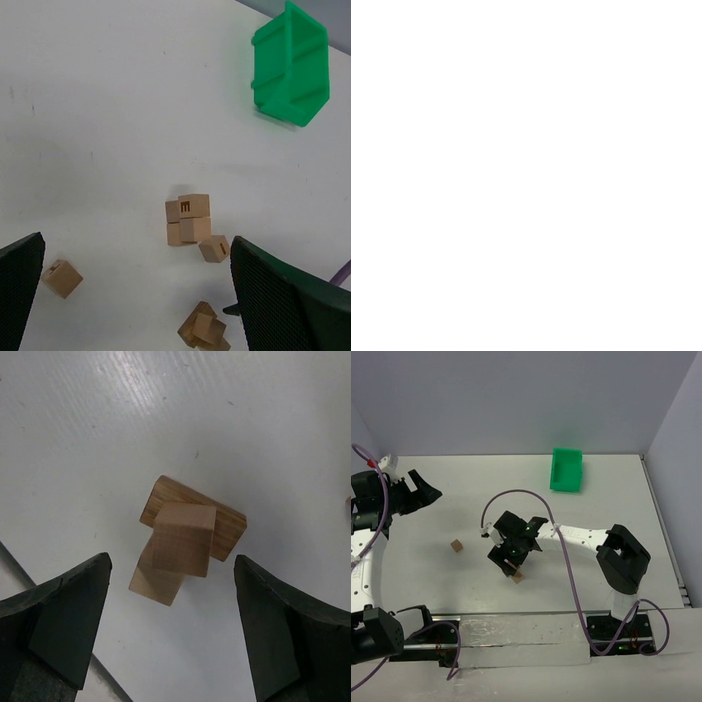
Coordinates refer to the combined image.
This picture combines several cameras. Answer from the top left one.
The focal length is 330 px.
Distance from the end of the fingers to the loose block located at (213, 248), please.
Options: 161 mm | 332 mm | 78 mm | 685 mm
332 mm

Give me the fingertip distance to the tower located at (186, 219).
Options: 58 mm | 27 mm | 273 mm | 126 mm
273 mm

